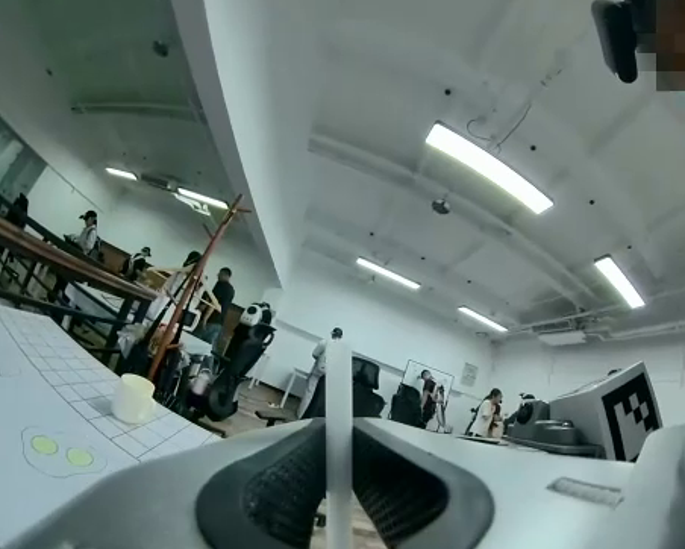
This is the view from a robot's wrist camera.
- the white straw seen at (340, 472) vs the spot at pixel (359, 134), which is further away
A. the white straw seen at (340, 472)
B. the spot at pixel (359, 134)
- B.
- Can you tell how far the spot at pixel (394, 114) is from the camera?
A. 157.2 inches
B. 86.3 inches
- B.
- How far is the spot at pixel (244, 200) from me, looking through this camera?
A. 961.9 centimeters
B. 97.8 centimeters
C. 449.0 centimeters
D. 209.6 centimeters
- D.
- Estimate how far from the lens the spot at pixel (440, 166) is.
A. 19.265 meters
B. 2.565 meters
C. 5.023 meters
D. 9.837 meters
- B.
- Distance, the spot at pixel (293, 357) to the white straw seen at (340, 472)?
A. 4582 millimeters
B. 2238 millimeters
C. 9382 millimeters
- A.
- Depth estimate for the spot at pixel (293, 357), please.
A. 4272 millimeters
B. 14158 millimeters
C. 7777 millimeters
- A.
